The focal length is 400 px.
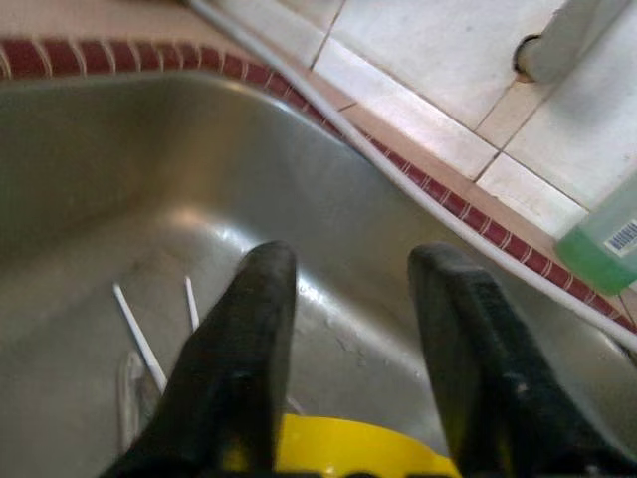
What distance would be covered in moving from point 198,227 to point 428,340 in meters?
0.289

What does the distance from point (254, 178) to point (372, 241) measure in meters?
0.111

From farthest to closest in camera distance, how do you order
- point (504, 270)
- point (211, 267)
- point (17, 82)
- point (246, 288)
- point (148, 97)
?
point (211, 267) → point (504, 270) → point (148, 97) → point (17, 82) → point (246, 288)

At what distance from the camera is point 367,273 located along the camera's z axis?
33.7cm

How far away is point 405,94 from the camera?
0.358 metres

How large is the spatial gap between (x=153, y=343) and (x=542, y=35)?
33.4cm

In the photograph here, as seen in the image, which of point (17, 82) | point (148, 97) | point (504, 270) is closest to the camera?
point (17, 82)

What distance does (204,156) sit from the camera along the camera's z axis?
31.5cm

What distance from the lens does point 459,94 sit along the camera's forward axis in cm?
34.3

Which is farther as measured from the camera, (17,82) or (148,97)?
(148,97)

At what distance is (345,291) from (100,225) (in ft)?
0.657

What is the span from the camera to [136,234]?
1.014 feet

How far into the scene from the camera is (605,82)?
30.5 centimetres

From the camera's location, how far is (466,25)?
322 mm

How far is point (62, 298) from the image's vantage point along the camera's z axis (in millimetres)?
253

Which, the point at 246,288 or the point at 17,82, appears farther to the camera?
the point at 17,82

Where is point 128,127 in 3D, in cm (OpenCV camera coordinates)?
(-11.8, -6.7, 24.8)

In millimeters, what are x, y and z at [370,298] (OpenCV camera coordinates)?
(47, 56, 346)

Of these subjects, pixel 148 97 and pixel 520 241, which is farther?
pixel 520 241

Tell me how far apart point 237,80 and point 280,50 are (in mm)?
96

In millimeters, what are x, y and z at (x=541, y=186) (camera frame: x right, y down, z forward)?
(200, -42, 349)

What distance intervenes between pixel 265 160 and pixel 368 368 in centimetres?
19.5

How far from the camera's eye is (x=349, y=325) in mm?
350
